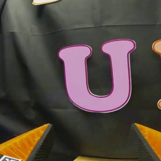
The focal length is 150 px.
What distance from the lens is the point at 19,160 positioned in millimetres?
80

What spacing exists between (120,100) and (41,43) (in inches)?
16.79

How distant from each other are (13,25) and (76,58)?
404 mm

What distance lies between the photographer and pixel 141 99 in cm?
51.1

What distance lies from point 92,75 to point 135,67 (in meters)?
0.16

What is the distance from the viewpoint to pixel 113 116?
0.55 meters

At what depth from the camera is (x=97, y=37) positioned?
1.818 feet

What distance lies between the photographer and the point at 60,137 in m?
0.65

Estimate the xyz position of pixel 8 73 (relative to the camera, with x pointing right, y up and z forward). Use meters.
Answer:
(-0.347, 0.025, 0.668)

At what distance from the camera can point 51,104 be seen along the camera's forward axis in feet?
2.02

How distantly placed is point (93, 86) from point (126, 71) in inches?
5.45

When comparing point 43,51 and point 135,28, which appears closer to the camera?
point 135,28

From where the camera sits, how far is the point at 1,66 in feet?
2.22

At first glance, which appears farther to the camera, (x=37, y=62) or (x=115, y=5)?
(x=37, y=62)

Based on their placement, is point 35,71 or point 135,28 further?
point 35,71

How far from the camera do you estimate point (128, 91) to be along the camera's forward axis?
517 millimetres

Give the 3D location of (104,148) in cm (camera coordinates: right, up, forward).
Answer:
(9.7, -34.8, 61.2)

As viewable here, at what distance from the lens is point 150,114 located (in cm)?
50.7

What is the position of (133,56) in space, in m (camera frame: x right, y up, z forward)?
(0.191, 0.093, 0.511)

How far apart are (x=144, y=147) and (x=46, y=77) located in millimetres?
554

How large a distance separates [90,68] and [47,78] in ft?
0.63
